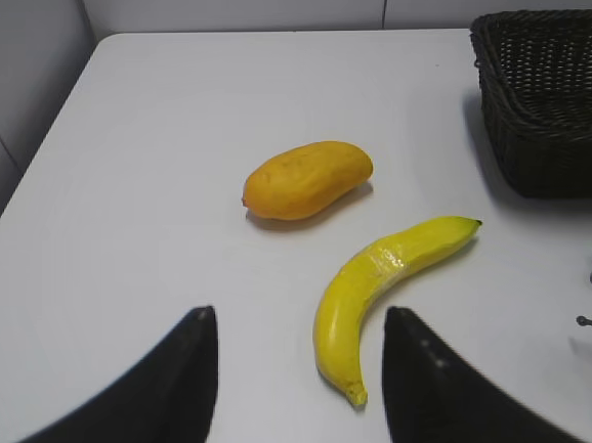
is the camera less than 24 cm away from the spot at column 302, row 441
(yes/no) No
